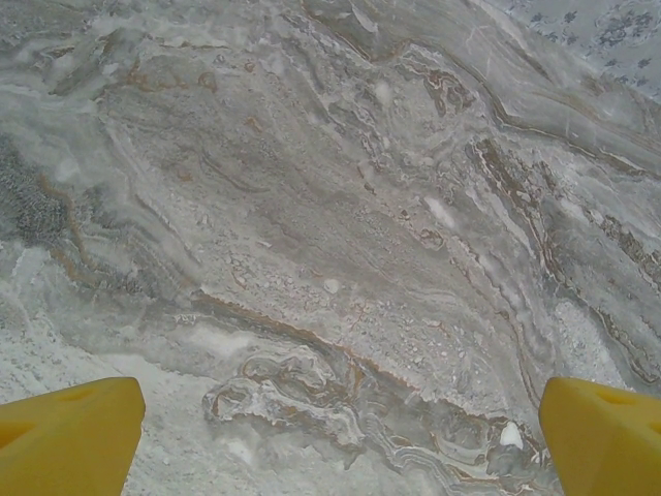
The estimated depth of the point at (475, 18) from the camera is 407 mm.
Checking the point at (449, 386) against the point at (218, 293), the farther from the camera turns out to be the point at (449, 386).
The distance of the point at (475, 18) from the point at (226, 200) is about 325 mm.
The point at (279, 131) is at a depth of 296 mm.
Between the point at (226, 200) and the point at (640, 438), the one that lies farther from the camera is the point at (226, 200).
